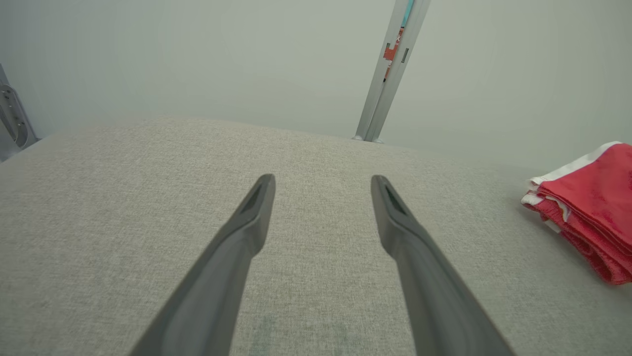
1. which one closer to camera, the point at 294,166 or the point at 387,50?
the point at 294,166
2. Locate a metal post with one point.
394,70
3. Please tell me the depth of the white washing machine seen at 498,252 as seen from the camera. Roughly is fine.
not in view
